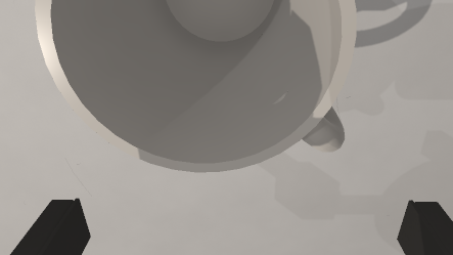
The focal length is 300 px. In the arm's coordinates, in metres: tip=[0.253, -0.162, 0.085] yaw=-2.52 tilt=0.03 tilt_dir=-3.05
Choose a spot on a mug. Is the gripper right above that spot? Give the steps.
Mug: at (197, 15)
Going straight down, the gripper lands at: (238, 76)
Offset right in the image ≈ -0.021 m
Offset up in the image ≈ 0.039 m
Image right, in the arm's axes = (cos(yaw), sin(yaw)) = (cos(-2.52), sin(-2.52)) = (-0.813, -0.582)
Image up, in the arm's axes = (-sin(yaw), cos(yaw)) = (0.582, -0.813)
Move = offset right * image right + offset up * image up = -0.021 * (-0.813, -0.582) + 0.039 * (0.582, -0.813) = (0.040, -0.019) m
New position = tip + move = (0.253, -0.162) + (0.040, -0.019) = (0.293, -0.181) m
Length of the move = sqrt(0.040^2 + (-0.019)^2) = 0.044 m
Lined up (within 0.02 m)? 0.044 >= 0.02, so no
